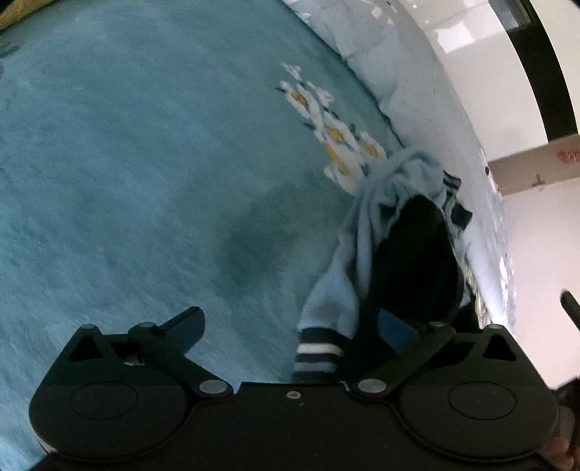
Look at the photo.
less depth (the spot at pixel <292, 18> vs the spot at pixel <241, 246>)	the spot at pixel <241, 246>
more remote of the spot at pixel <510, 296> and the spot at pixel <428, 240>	the spot at pixel <510, 296>
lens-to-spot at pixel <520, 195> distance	2.18 metres
